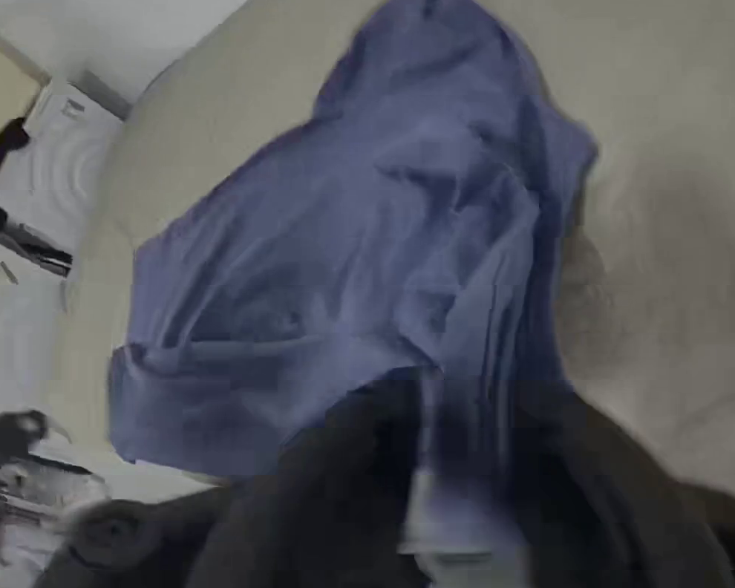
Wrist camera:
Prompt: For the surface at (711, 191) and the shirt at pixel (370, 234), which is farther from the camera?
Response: shirt at pixel (370, 234)

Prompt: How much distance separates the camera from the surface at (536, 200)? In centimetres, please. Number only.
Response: 23.9

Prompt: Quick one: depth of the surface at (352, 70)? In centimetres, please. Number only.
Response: 41.7

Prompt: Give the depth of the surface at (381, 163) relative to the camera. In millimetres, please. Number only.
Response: 343

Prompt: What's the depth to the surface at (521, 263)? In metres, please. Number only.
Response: 0.217

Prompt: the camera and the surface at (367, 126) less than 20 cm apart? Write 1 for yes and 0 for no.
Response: 0

